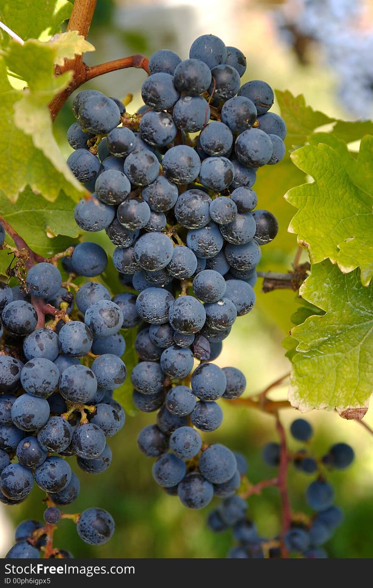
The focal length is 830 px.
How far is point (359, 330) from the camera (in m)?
0.32
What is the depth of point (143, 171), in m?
0.29
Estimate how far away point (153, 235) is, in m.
0.30
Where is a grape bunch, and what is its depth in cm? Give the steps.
Position in the image: (180, 239)
Endpoints: (176, 56), (191, 507)
Size in the image = √((191 − 176)² + (507 − 56)²) = 451 px
True size ≈ 16.5 cm
Distance = focal length × true size ÷ size in the image = 830 × 16.5 ÷ 451 = 30.4 cm
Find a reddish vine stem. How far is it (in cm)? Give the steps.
Position in the image: (283, 485)
Endpoints: (277, 414), (285, 557)
Size in the image = √((285 − 277)² + (557 − 414)²) = 143 px
True size ≈ 7.3 cm
Distance = focal length × true size ÷ size in the image = 830 × 7.3 ÷ 143 = 42.4 cm
